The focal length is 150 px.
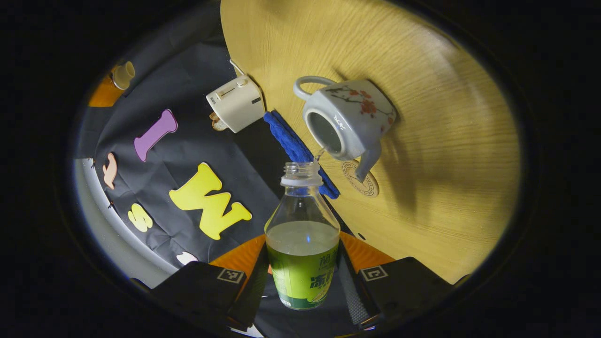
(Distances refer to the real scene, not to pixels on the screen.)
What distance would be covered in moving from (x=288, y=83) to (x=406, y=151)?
0.22m

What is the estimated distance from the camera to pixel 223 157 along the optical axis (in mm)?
558

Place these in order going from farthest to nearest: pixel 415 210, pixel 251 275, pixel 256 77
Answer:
1. pixel 256 77
2. pixel 415 210
3. pixel 251 275

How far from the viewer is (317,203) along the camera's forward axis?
10.3 centimetres

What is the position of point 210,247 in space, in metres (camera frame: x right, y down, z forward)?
(-0.473, 0.454, 0.593)

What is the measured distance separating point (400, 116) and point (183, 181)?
74.8 cm

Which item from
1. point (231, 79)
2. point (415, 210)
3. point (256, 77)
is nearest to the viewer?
point (415, 210)

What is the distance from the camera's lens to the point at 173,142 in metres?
0.48

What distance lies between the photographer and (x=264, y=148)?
1.946ft

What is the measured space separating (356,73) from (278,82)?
0.20 meters

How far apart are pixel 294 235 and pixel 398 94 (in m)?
0.14

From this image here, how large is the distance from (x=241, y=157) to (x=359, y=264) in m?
0.59

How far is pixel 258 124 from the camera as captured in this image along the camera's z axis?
58.4 cm

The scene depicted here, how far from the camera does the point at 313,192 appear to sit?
10.3 cm

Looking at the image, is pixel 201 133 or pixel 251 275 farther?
pixel 201 133

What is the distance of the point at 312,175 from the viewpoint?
10.3 cm

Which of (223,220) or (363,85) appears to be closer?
(363,85)

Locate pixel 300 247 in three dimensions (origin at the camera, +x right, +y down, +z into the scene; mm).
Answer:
(0, 56, 87)

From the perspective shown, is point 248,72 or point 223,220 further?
point 223,220

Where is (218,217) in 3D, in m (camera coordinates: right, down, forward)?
(-0.370, 0.238, 0.580)

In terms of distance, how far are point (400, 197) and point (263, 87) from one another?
41.2 cm

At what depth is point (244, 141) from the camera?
0.57 metres

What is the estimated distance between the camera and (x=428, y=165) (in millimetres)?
94
